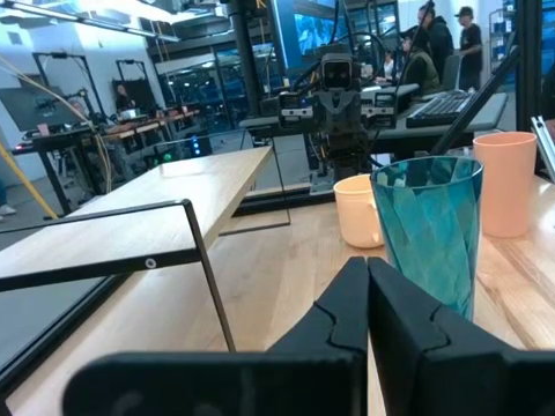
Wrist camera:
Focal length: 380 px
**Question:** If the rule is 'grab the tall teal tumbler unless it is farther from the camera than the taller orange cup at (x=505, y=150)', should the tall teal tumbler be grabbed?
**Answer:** yes

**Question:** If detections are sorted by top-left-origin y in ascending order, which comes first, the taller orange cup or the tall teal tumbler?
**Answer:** the taller orange cup

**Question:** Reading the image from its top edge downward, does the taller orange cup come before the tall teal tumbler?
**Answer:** yes

